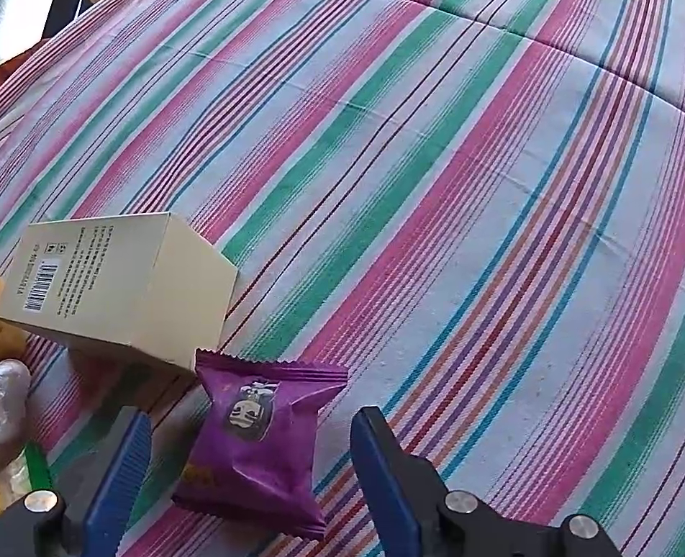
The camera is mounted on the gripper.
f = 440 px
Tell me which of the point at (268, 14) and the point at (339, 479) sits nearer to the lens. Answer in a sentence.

That's the point at (339, 479).

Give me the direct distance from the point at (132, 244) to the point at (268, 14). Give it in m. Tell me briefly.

0.214 m or so.

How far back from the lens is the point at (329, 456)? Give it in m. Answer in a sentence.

That's 0.148 m.

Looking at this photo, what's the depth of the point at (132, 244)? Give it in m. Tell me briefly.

Maybe 0.145 m.

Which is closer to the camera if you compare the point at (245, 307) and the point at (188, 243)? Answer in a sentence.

The nearer one is the point at (188, 243).

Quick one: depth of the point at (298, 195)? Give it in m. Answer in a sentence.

The camera is 0.199 m from the point at (298, 195).

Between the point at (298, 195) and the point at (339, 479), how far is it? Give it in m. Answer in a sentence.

That's roughly 0.123 m.

